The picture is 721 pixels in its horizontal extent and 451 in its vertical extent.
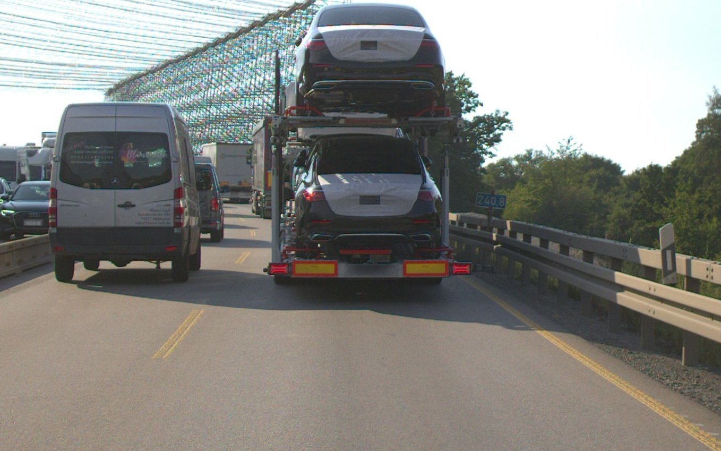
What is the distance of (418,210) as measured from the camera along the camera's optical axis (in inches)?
870

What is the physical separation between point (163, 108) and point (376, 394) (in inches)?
516

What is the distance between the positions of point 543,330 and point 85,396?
285 inches

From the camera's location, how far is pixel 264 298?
2345 centimetres

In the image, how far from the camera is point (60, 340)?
17290mm

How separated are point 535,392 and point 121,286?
12.9 m

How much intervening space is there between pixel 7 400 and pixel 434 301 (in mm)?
10700

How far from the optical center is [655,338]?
19.5m

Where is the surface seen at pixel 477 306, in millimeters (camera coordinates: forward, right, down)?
(22494, 1450, 990)

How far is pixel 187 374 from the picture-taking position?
14.4m

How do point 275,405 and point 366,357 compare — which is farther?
point 366,357

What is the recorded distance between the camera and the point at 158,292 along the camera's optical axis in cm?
2460

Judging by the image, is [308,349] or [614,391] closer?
[614,391]

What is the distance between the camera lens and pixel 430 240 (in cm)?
2224

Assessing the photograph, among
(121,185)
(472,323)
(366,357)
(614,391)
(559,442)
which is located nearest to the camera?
(559,442)

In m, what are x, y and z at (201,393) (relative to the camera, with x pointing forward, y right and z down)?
(13.22, -1.15, 1.21)

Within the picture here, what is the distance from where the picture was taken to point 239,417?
1182cm

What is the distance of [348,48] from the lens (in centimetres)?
2200

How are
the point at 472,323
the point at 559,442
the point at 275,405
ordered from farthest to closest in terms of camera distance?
the point at 472,323
the point at 275,405
the point at 559,442

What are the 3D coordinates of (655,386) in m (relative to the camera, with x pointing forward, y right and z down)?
(13.88, 2.26, 1.23)

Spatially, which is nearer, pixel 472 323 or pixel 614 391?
pixel 614 391

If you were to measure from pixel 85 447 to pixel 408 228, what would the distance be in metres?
13.7

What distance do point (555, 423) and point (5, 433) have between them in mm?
3472
